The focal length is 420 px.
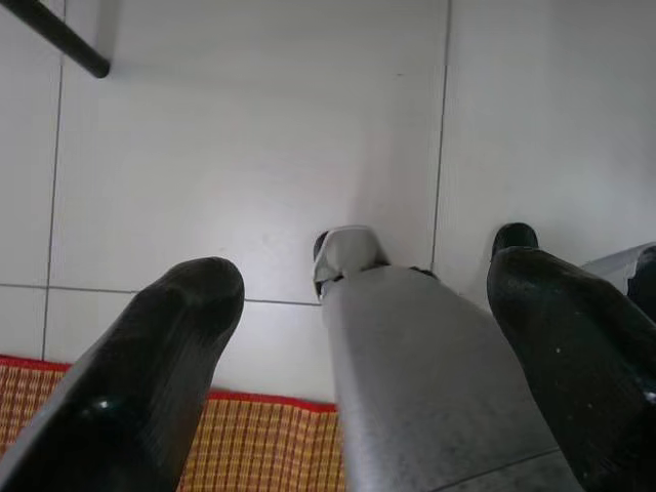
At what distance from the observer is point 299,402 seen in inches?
23.05

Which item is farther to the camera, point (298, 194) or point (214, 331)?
point (298, 194)

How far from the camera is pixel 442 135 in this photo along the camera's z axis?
1.999 ft

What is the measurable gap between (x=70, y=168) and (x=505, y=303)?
0.683 metres

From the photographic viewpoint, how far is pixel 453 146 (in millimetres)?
610

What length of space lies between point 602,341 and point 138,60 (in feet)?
2.266

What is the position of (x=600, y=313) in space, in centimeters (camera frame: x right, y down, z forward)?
(4.4, 1.1, 6.7)

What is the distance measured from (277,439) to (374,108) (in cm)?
49.5

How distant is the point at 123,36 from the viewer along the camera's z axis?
60.0 centimetres

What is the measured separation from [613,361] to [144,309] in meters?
0.075

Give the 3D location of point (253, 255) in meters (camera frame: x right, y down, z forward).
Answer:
(-0.114, 0.013, 0.599)

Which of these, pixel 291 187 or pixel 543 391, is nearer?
pixel 543 391

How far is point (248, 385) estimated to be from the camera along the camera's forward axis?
578mm

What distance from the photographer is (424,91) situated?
1.989ft

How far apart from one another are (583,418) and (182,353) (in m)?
0.067

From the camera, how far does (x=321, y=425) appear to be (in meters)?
0.585

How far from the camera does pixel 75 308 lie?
0.610 m

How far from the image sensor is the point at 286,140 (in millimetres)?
608

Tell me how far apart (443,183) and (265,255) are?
279 mm

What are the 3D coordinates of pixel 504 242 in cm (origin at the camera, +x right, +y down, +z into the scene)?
(24.5, -0.7, 59.1)
